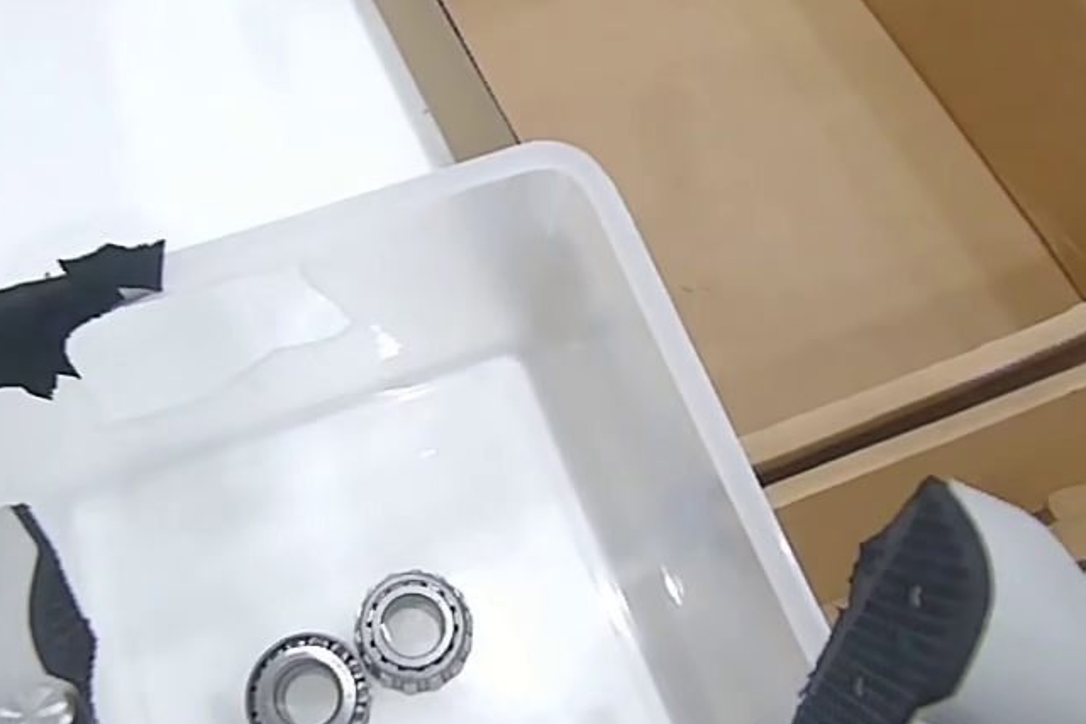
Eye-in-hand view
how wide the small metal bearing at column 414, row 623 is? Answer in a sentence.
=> The width of the small metal bearing at column 414, row 623 is 3.6 cm.
